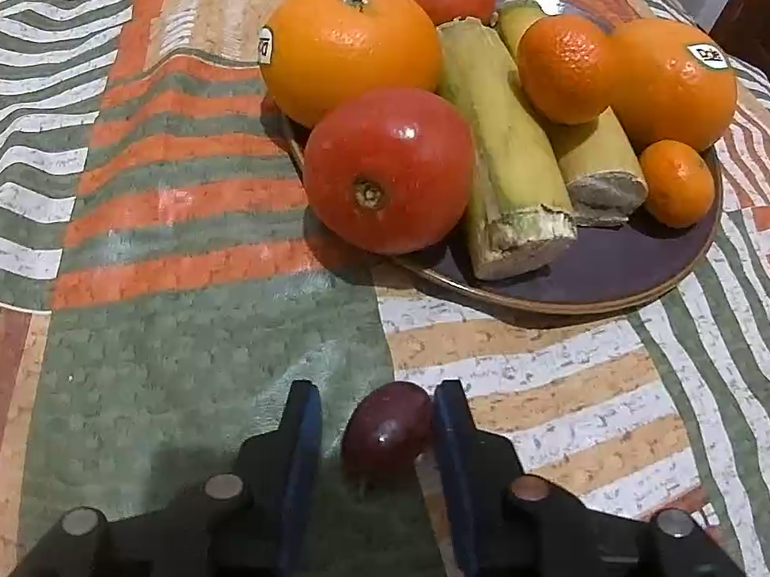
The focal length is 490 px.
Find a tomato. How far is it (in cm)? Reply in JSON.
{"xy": [388, 164], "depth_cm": 11.6}
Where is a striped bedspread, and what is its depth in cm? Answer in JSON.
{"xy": [42, 267], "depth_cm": 14.2}
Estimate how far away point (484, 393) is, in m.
0.133
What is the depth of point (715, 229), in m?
0.162
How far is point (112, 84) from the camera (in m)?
0.187
